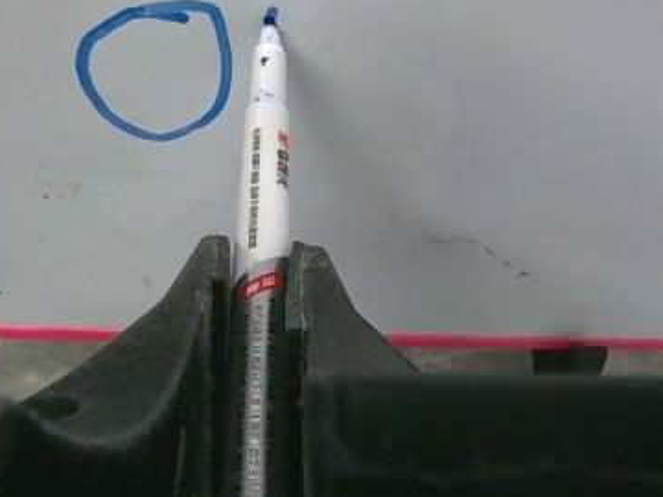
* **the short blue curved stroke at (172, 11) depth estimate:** 7in
